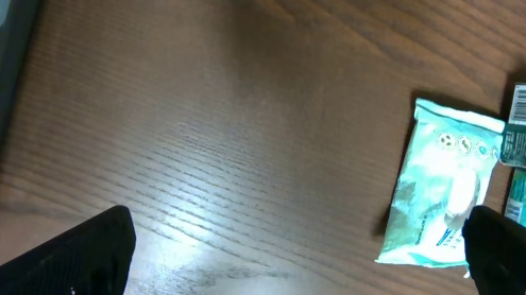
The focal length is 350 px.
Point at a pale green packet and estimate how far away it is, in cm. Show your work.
Location: (455, 144)
Edge pixels: (423, 266), (461, 111)
Span in pixels = sqrt((461 - 423)^2 + (266 - 111)^2) = 160 px
Actual span: about 11.7 cm
Distance from the camera = focal length * actual span / span in pixels = 350 * 11.7 / 160 = 25.6 cm
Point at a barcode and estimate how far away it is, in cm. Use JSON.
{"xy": [525, 97], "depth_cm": 26.0}
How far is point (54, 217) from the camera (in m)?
0.24
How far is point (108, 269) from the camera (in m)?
0.09
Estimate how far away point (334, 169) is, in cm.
26.4
